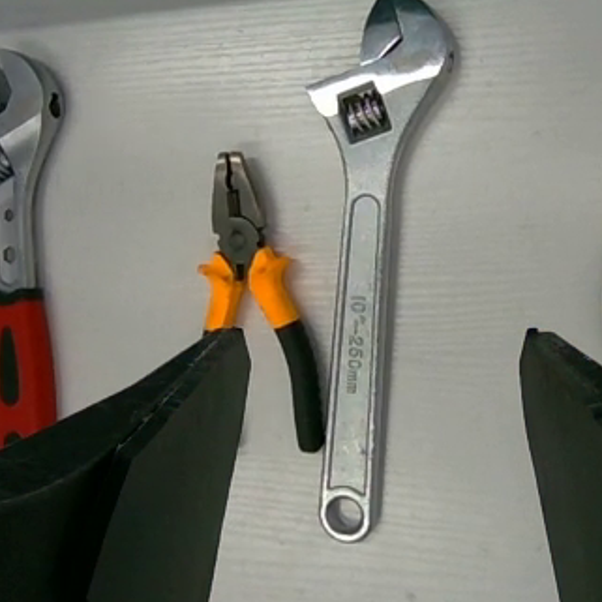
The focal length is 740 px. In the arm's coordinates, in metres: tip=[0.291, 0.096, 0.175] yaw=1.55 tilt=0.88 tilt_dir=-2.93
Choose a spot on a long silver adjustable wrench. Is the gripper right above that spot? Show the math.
Long silver adjustable wrench: at (370, 265)
Spot straight below the gripper: (499, 288)
Offset right in the picture ≈ -0.056 m
Offset up in the picture ≈ 0.010 m
Picture right, in the arm's axes = (cos(yaw), sin(yaw)) = (cos(1.55), sin(1.55)) = (0.021, 1.000)
Picture up, in the arm's axes = (-sin(yaw), cos(yaw)) = (-1.000, 0.021)
Move = offset right · picture right + offset up · picture up = -0.056 · (0.021, 1.000) + 0.010 · (-1.000, 0.021) = (-0.011, -0.056) m
Target = tip + move = (0.291, 0.096) + (-0.011, -0.056) = (0.280, 0.040) m
Distance to move = √((-0.011)² + (-0.056)²) = 0.057 m
Lined up (within 0.02 m)? 0.057 ≥ 0.02, so no
